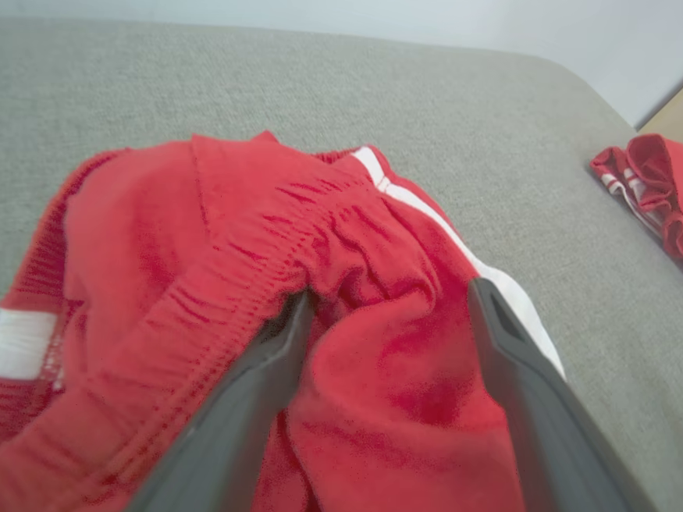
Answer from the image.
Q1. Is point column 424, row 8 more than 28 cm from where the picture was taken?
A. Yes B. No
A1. A.

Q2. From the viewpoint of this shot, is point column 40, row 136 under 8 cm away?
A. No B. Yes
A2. A.

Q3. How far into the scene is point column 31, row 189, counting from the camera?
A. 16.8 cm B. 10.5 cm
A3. A.

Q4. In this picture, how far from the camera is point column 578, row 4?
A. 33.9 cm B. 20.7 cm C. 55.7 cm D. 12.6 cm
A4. C.

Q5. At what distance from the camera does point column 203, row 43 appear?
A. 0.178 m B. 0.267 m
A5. B.

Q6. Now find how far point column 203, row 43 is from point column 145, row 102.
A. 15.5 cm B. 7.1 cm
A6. B.

